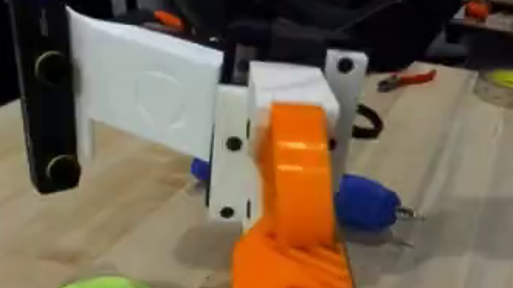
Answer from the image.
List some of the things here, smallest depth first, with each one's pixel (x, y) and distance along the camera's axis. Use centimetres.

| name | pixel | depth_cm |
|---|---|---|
| blue screwdriver | [361, 203] | 48.9 |
| orange pliers | [391, 82] | 83.8 |

